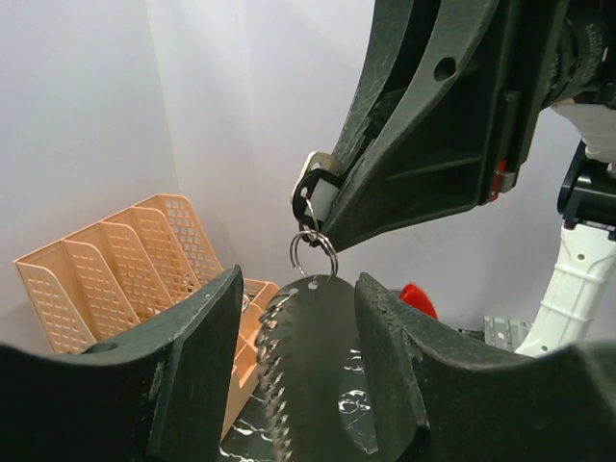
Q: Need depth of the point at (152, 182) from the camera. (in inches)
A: 34.5
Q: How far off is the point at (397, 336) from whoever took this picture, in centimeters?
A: 8.4
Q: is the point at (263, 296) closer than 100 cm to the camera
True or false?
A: True
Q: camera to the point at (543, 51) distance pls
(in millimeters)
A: 146
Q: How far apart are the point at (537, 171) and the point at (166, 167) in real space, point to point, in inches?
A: 30.7
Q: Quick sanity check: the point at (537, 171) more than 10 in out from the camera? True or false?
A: True
